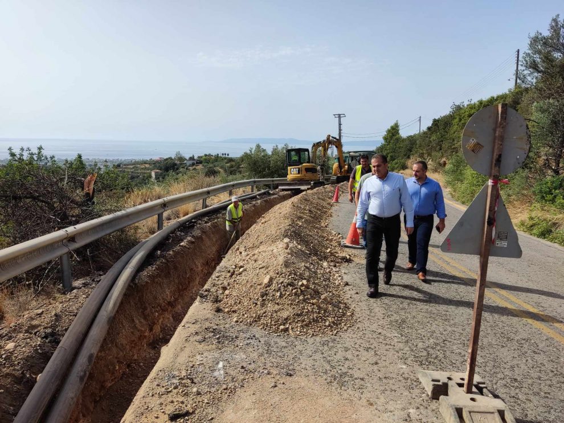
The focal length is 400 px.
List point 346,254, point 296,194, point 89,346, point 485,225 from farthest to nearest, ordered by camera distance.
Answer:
point 296,194 > point 346,254 > point 89,346 > point 485,225

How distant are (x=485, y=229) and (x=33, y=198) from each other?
18.0 feet

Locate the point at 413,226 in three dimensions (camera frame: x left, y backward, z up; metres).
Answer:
(-2.00, -6.03, -0.22)

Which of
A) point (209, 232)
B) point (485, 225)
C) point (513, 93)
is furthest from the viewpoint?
point (513, 93)

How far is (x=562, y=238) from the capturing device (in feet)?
32.2

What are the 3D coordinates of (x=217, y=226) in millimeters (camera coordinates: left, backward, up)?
(1612, -9922, -383)

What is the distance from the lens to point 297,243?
23.4 ft

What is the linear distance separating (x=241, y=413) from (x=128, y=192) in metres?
11.0

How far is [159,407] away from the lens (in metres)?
3.08

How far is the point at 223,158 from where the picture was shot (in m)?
47.9

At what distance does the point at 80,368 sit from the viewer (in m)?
3.41

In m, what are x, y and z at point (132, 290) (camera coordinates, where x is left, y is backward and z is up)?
(1.98, -5.26, -1.05)

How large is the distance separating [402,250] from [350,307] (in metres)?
3.46

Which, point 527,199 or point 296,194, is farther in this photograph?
point 296,194

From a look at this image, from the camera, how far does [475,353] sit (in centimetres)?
309

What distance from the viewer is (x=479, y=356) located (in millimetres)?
3963

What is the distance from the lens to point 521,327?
465 centimetres

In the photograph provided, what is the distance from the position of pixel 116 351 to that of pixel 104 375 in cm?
36

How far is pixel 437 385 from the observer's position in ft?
10.6

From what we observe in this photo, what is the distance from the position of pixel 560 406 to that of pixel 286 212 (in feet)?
24.1

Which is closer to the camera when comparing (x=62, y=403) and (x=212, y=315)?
(x=62, y=403)

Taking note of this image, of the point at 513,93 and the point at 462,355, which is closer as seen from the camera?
the point at 462,355

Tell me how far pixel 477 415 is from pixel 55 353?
3392mm
